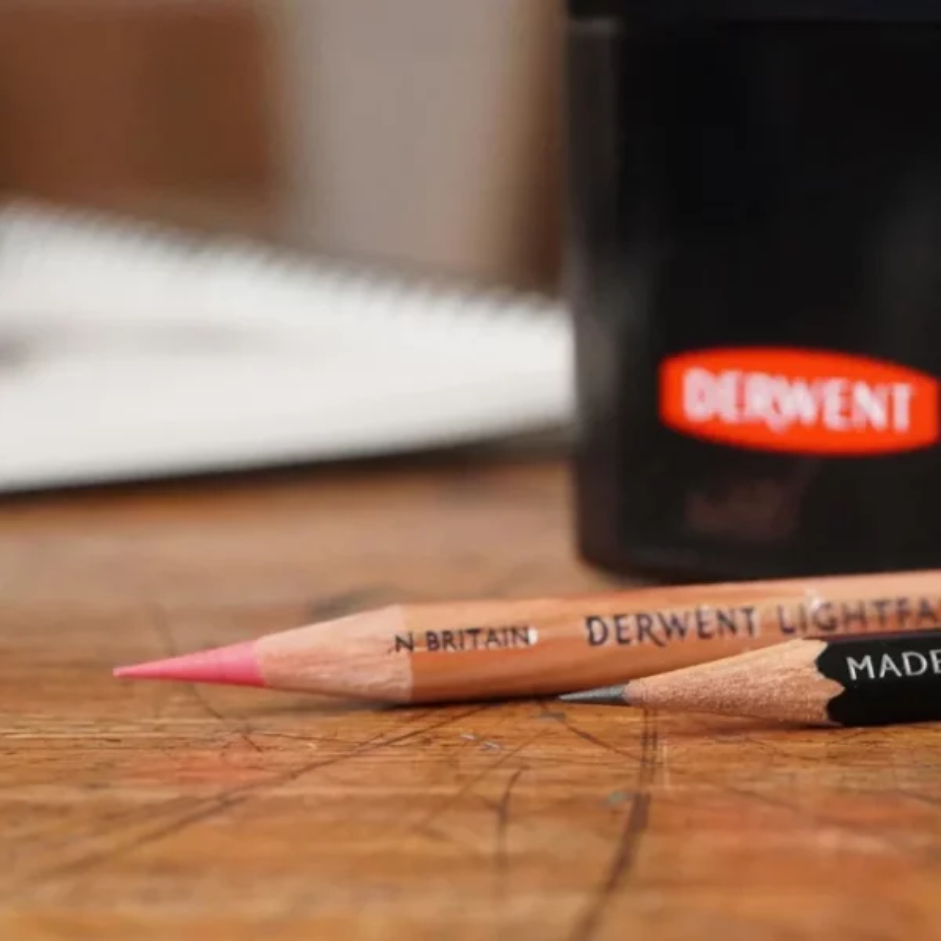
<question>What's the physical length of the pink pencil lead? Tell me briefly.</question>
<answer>Roughly 1.2 centimeters.</answer>
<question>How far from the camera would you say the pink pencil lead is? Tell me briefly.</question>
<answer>Looks like 20.0 centimeters.</answer>
